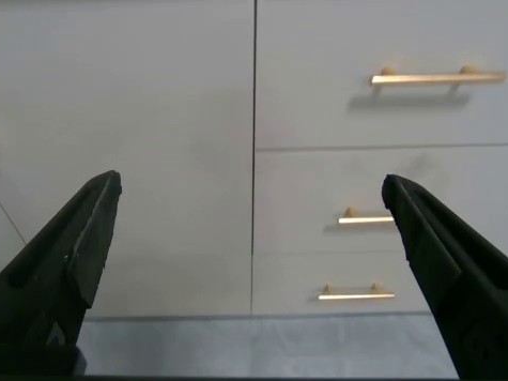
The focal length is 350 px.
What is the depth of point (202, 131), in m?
0.441
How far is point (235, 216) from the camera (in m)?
0.553
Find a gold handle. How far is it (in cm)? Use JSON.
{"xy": [468, 76], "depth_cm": 38.0}
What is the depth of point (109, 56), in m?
0.373
